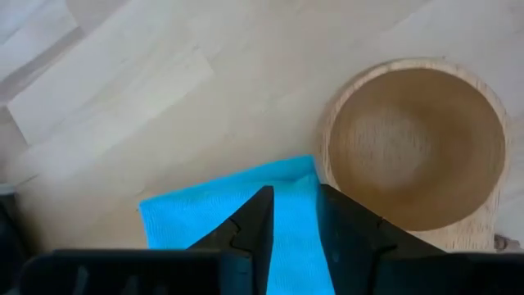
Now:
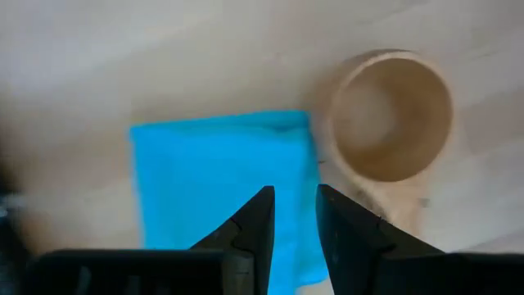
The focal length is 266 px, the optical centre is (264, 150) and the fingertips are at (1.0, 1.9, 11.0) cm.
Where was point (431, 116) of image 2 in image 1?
[473, 134]
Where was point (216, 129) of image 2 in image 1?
[218, 190]
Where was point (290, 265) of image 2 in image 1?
out of view
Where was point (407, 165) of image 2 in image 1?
[454, 203]
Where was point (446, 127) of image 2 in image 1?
[499, 144]
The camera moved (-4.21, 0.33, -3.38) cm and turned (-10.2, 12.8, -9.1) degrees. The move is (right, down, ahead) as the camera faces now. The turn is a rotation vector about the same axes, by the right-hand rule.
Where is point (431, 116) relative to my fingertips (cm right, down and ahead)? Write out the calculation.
Match in image 1: (473, 134)
Lens distortion: small
Corrected for the turn = (473, 134) rotated by (10.2, -12.8, 9.1) degrees = (396, 116)
Shift in x = 396 - 431 = -35 px
Pixels from centre = 396 - 264 = 132 px
Depth = (focal length × move right - pixels from centre × move ahead) / shift = (266 × (-4.21) - 132 × (-3.38)) / (-35) = (-1119.86 - (-446.16)) / (-35) = -673.7 / (-35) = 19.2 cm
Right of the camera ≈ 12.2 cm
Down from the camera ≈ -2.5 cm
From the fingertips = (right, down, depth) - fingertips = (12.2, -2.5, 19.2) - (1.0, 1.9, 11.0) = (11.2, -4.4, 8.2) cm
Between the fingers? no
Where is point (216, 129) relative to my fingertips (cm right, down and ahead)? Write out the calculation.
Match in image 1: (218, 190)
Lens distortion: small
Corrected for the turn = (218, 190) rotated by (10.2, -12.8, 9.1) degrees = (152, 130)
Shift in x = 152 - 216 = -64 px
Pixels from centre = 152 - 264 = -112 px
Depth = (focal length × move right - pixels from centre × move ahead) / shift = (266 × (-4.21) - (-112) × (-3.38)) / (-64) = (-1119.86 - 378.56) / (-64) = -1498.42 / (-64) = 23.4 cm
Right of the camera = (x - centre x) × depth / focal length = (216 - 264) × 23.4 / 266 = -4.2 cm
Down from the camera = (y - centre y) × depth / focal length = (129 - 150) × 23.4 / 266 = -1.8 cm
From the fingertips = (right, down, depth) - fingertips = (-4.2, -1.8, 23.4) - (1.0, 1.9, 11.0) = (-5.2, -3.7, 12.4) cm
Between the fingers? no
